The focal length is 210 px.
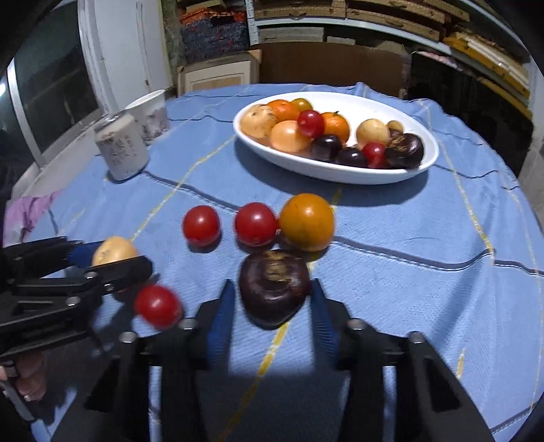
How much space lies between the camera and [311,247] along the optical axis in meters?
0.130

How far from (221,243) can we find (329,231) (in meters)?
0.079

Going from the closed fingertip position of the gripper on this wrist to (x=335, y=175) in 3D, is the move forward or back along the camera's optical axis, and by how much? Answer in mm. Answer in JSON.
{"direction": "forward", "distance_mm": 27}

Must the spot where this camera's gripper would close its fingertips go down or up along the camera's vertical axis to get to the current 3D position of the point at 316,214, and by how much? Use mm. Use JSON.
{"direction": "up", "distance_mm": 47}

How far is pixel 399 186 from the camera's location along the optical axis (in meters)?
0.183

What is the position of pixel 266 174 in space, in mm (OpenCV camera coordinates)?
(-7, -58, 204)

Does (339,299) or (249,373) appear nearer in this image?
(249,373)

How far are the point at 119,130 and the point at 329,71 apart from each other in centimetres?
116.3

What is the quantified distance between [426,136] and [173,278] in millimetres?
319

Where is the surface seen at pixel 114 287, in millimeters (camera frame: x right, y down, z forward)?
(-94, 33, 94)

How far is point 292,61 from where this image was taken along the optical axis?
910 mm

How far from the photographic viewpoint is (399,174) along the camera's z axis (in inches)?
5.57

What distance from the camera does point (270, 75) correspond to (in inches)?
39.67

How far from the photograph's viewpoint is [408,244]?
0.141 m

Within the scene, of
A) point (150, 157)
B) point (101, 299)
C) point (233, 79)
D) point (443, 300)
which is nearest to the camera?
point (101, 299)

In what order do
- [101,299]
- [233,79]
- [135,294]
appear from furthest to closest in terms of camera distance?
[233,79] > [135,294] > [101,299]

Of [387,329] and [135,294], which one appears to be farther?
[135,294]

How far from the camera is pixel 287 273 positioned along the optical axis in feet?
0.375

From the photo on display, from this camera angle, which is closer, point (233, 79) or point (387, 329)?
point (387, 329)

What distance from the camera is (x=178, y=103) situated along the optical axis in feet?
1.498

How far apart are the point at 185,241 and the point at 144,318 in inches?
2.88

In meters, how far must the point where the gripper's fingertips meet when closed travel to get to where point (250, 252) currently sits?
0.034

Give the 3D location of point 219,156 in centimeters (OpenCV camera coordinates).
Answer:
(-6.4, -9.0, 23.4)

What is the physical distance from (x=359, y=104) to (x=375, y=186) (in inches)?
8.00

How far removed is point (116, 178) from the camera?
230 mm

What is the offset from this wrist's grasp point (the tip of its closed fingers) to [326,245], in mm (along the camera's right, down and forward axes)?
(33, -28, 4)

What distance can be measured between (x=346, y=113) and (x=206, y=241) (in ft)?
0.973
